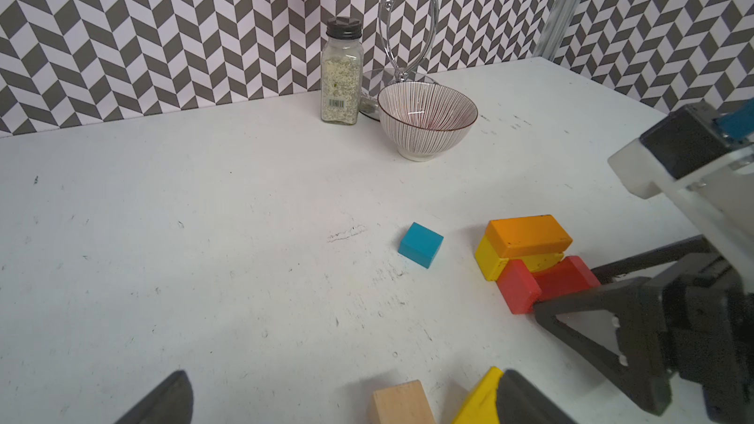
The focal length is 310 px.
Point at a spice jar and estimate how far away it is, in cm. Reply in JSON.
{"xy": [341, 79], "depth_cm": 39.4}
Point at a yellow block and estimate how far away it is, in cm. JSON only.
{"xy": [487, 260], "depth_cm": 26.8}
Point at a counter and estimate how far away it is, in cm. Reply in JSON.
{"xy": [96, 264], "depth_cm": 25.9}
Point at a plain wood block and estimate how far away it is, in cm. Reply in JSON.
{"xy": [403, 420], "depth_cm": 16.9}
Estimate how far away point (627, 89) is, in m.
0.613
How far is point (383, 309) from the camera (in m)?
0.245
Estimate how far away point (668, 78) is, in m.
0.555
